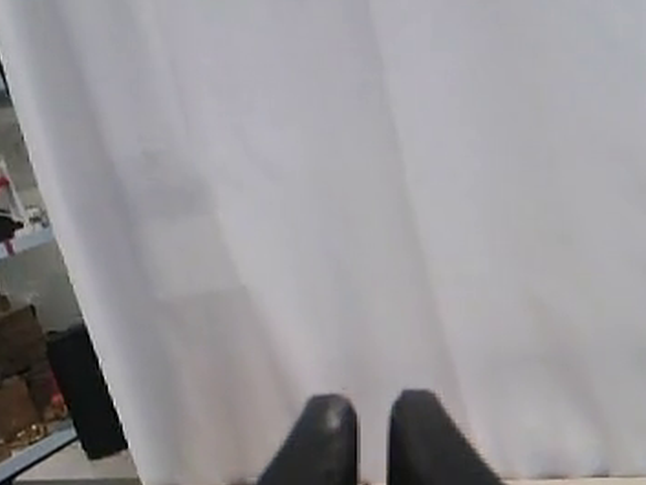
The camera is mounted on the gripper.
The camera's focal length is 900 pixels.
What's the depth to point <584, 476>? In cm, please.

75.5 centimeters

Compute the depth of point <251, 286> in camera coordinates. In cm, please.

87.0 centimeters

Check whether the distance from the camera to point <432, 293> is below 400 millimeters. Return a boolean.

false

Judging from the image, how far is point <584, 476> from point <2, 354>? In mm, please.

3316 millimeters

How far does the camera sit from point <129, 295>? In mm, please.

958 millimeters

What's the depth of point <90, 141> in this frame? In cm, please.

91.1 centimeters

